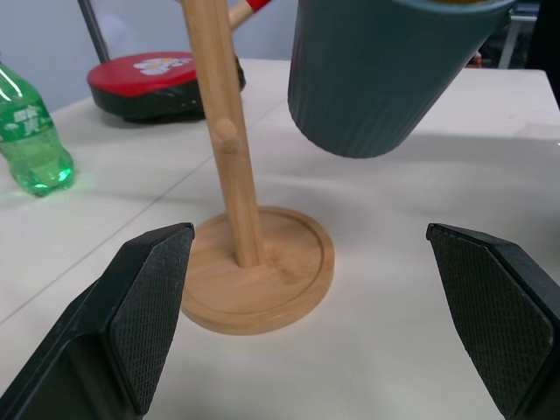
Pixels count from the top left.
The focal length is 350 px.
Prompt: What distance is there between pixel x=313, y=115 and pixel x=285, y=306, in centimeters? Just the number.
Response: 12.1

Prompt: Work out how far pixel x=285, y=306 is from the camera's viewpoint. In centimeters, please. Just the number.
Response: 22.2

Prompt: How far off is pixel x=226, y=16 from whoever took this picture, in centimeters? Just the number.
Response: 16.3

